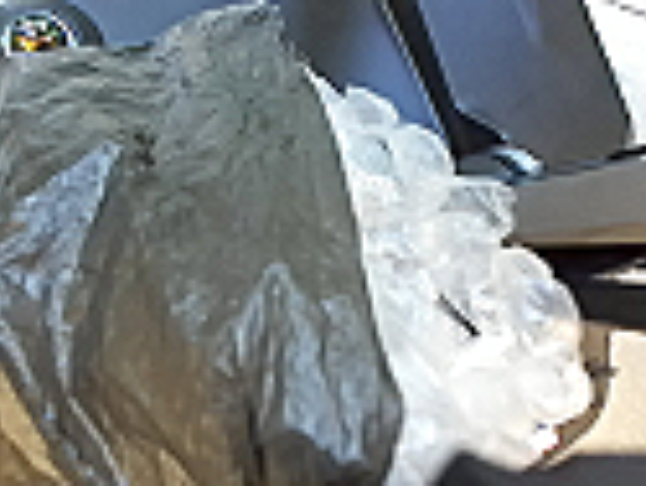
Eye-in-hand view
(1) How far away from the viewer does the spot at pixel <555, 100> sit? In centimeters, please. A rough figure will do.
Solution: 53 cm
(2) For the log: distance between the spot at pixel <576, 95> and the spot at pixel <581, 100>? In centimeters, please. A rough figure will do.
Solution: 1 cm
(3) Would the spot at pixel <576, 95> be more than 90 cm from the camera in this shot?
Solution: nope
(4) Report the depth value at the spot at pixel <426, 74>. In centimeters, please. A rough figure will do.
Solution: 46 cm
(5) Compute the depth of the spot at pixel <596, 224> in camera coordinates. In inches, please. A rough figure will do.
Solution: 8 in
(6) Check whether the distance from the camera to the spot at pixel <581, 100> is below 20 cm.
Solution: nope
